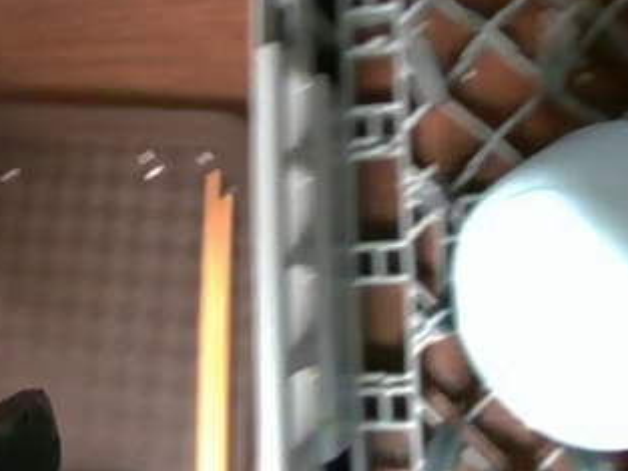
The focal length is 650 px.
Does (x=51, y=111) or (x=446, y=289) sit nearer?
(x=446, y=289)

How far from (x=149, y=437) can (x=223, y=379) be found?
5.1cm

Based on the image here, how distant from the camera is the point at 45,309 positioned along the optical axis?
375mm

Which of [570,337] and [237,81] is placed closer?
[570,337]

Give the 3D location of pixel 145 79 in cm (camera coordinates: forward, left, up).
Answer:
(37.2, 9.2, 8.7)

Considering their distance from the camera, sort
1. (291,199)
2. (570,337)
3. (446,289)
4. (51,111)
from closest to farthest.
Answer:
(570,337), (291,199), (446,289), (51,111)

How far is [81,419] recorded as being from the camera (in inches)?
14.27

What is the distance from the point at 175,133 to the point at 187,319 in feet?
0.33

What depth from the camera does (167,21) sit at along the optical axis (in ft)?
1.22

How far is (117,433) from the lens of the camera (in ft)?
1.17

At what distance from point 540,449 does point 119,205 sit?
24.9 centimetres

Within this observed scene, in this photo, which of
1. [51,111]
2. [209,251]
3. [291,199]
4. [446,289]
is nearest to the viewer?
[291,199]

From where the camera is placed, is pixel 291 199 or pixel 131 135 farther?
pixel 131 135

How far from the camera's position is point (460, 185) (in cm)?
30.0

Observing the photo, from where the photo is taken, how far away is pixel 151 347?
35.4cm

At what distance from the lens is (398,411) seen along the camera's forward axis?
0.30 meters

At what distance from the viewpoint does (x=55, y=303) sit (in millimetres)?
374

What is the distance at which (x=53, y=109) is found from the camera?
38.4 centimetres

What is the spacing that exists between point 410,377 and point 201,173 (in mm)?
152

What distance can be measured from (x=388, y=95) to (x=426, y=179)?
48 mm

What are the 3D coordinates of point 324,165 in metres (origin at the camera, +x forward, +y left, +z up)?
(0.281, -0.005, 0.030)

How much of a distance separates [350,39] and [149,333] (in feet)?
0.60

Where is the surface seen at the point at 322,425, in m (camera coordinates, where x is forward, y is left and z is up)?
(0.266, -0.004, -0.076)
